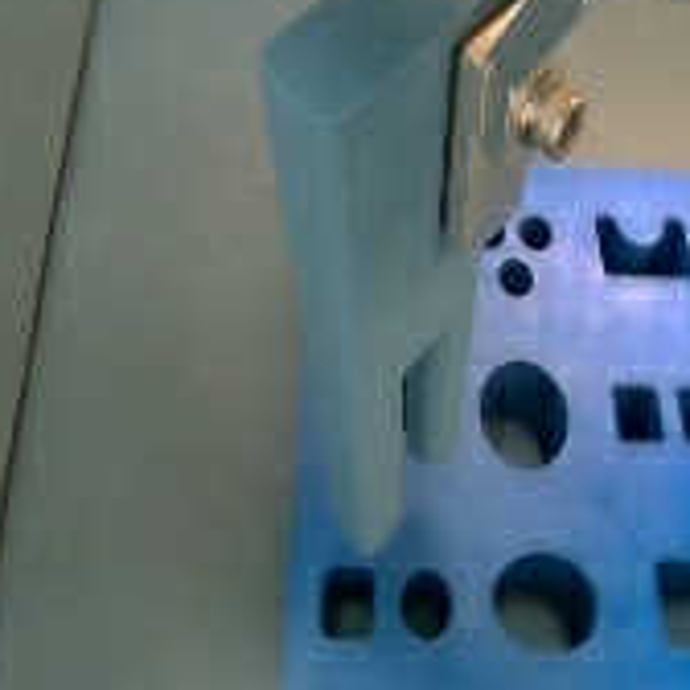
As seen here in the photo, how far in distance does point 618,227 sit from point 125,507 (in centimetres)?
28.7

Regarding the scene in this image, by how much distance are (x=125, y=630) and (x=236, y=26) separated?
1.070 ft

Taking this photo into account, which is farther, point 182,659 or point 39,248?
point 39,248

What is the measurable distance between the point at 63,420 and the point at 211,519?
95 mm

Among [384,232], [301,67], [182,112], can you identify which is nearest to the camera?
[301,67]

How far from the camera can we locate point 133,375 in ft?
1.228

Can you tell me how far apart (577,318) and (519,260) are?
3.8 centimetres

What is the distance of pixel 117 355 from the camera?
0.380m

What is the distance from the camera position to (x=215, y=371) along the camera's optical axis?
373 mm

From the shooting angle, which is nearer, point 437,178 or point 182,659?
point 437,178

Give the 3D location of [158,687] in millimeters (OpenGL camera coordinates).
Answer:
(-87, -120, -312)

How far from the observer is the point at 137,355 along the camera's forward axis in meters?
0.379

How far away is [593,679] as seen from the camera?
25.8 centimetres

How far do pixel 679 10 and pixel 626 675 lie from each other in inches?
15.93

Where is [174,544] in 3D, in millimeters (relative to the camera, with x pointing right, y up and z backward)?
(-86, -75, -337)

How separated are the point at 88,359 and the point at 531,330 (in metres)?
0.248

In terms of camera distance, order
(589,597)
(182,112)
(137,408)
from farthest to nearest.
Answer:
1. (182,112)
2. (137,408)
3. (589,597)

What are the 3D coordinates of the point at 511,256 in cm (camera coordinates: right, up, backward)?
(8.9, 3.5, -33.6)

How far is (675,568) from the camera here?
0.281 meters

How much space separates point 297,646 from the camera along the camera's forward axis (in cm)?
26.8

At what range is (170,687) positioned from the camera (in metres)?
0.312

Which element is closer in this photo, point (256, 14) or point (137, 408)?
point (137, 408)

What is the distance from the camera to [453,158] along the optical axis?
0.137 meters
